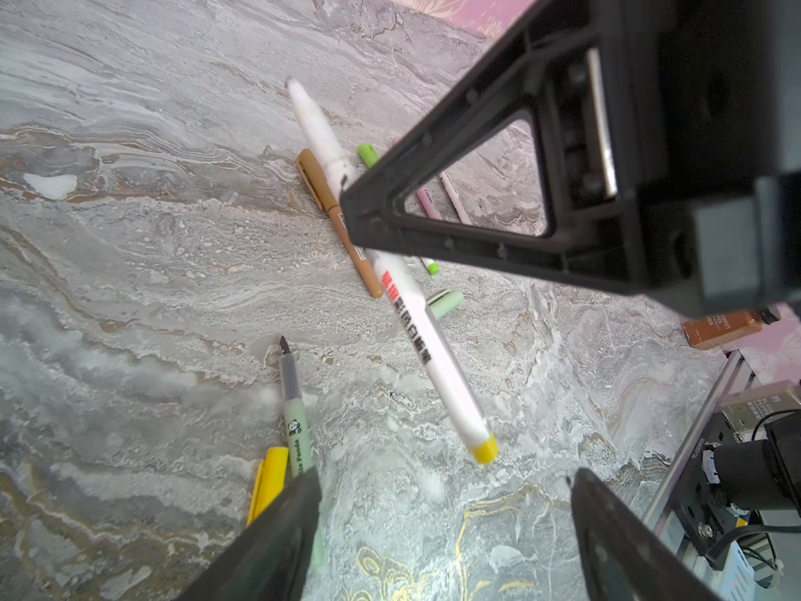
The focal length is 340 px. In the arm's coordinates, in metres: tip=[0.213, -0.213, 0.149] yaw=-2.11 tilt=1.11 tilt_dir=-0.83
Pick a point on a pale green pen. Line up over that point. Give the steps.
Pale green pen: pixel (297, 431)
Where the gripper would land: (320, 509)
Gap right in the image ≈ -0.023 m
Gap up in the image ≈ 0.036 m
Image right, in the arm's axes = (cos(yaw), sin(yaw)) = (cos(-2.11), sin(-2.11)) = (-0.513, -0.858)
Image up, in the arm's axes = (-sin(yaw), cos(yaw)) = (0.858, -0.513)
Move = gap right × image right + gap up × image up = -0.023 × (-0.513, -0.858) + 0.036 × (0.858, -0.513) = (0.043, 0.001) m
New position = tip + move = (0.213, -0.213) + (0.043, 0.001) = (0.256, -0.212) m
Distance to move = √(0.043² + 0.001²) = 0.043 m
Already lined up (within 0.02 m)? 0.043 ≥ 0.02, so no
